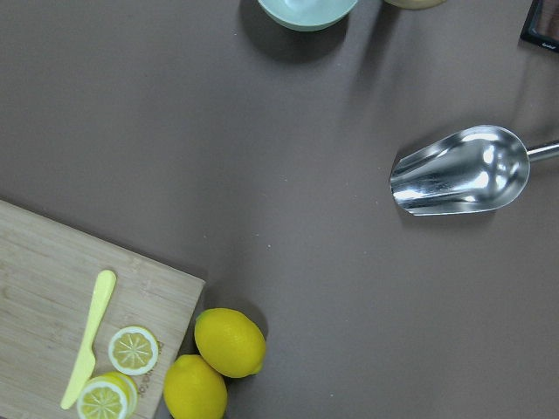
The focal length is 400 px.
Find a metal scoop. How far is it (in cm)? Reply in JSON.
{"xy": [474, 170], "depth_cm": 47.4}
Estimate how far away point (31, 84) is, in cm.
49.3
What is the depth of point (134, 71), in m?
0.494
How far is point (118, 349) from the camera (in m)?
0.475
